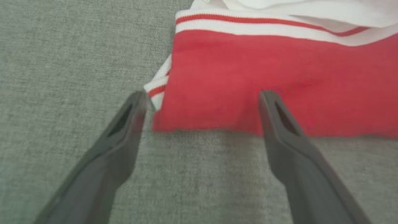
Distance of the spot at pixel [118, 154] from the lens?
1) 5 cm
2) 8 cm

2)

What depth would a depth sensor at the camera report for the spot at pixel [347, 35]?
1) 29 cm
2) 4 cm
3) 7 cm
4) 15 cm

4)

What's the distance to the garment at [346, 69] from the camera position?
1) 14 cm
2) 7 cm

1)

how much further is the spot at pixel [158, 139] than the spot at pixel [85, 191] from the cam
1) 8 cm
2) 3 cm
3) 2 cm
4) 5 cm

4)

Distance of the spot at pixel [286, 128] from the lens?
1) 2 cm
2) 9 cm
3) 5 cm

2)

